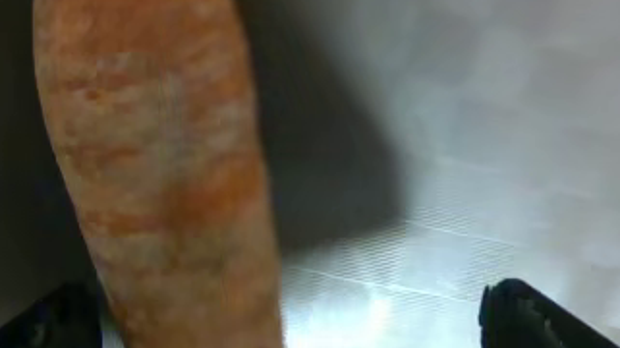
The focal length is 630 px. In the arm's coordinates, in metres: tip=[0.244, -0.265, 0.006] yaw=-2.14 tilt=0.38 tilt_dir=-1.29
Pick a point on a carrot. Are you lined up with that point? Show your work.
Carrot: at (147, 89)
Where the gripper would land: (280, 313)
Gap right in the image ≈ -0.019 m
Gap up in the image ≈ 0.037 m
Image right, in the arm's axes = (cos(yaw), sin(yaw)) = (cos(-2.14), sin(-2.14)) = (-0.539, -0.842)
Image up, in the arm's axes = (-sin(yaw), cos(yaw)) = (0.842, -0.539)
Move = gap right · image right + gap up · image up = -0.019 · (-0.539, -0.842) + 0.037 · (0.842, -0.539) = (0.041, -0.004) m
New position = tip + move = (0.244, -0.265) + (0.041, -0.004) = (0.285, -0.269) m
Length of the move = √(0.041² + (-0.004)²) = 0.041 m
Lined up (within 0.02 m)? 0.041 ≥ 0.02, so no
